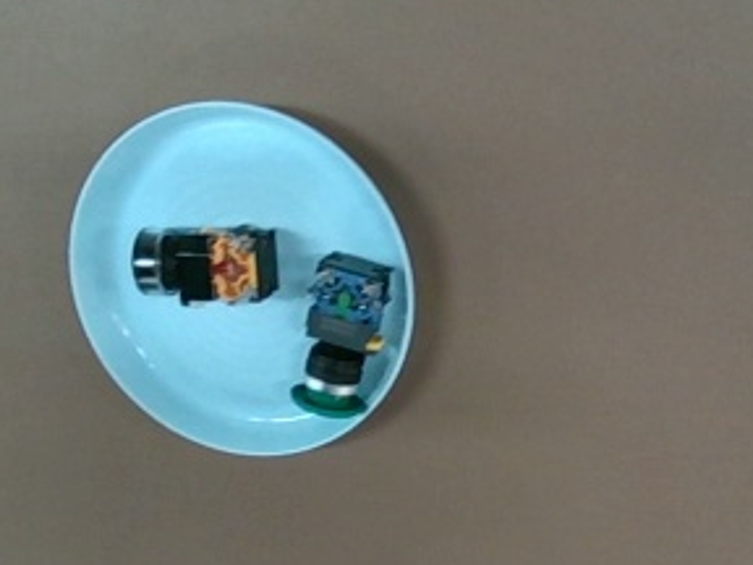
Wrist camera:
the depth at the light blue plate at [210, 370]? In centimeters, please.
~55.8 centimeters

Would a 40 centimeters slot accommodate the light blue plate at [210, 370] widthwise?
Yes

